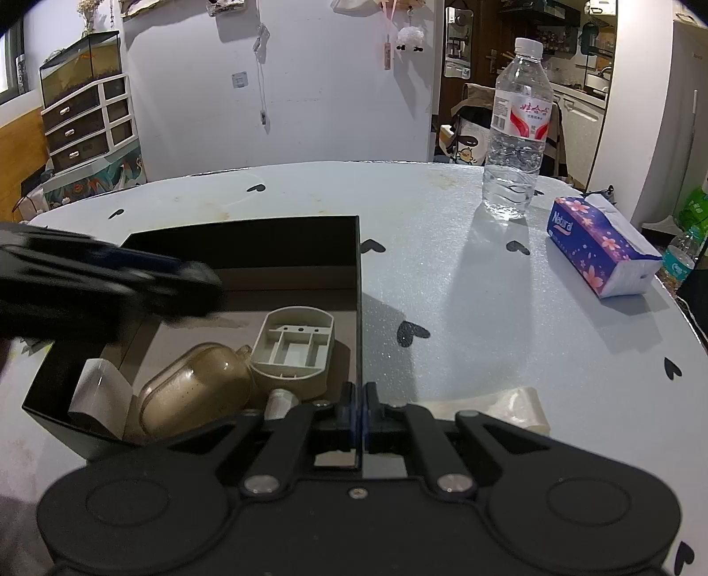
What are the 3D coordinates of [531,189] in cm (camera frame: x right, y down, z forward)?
(20.4, -14.1, 34.1)

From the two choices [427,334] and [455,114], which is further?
[455,114]

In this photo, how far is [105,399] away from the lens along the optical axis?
151 millimetres

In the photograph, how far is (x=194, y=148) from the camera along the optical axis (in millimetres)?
1026

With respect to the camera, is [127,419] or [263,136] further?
[263,136]

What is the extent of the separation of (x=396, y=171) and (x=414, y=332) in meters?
0.324

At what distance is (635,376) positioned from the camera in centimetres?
19.6

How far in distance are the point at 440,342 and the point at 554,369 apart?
90 millimetres

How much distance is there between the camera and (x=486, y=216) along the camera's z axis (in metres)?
0.370

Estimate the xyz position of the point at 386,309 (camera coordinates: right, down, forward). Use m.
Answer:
(0.019, 0.002, 0.256)

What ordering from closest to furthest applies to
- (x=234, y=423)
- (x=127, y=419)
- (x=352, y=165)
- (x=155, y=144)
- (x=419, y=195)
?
(x=234, y=423) → (x=127, y=419) → (x=419, y=195) → (x=352, y=165) → (x=155, y=144)

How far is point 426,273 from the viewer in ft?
0.947

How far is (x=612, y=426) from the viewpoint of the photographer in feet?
0.556

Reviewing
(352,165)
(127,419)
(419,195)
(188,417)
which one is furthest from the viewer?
(352,165)

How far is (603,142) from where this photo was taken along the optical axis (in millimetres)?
1245

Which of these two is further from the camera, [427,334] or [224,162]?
[224,162]

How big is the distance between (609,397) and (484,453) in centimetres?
19.9

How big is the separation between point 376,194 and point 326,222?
20.5 cm

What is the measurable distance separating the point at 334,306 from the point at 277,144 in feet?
3.371

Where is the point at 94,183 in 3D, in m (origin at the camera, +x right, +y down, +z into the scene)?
(-0.898, -0.412, 0.768)

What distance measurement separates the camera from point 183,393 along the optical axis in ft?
0.493

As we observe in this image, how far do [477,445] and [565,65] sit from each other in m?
3.192

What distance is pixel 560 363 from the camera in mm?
213
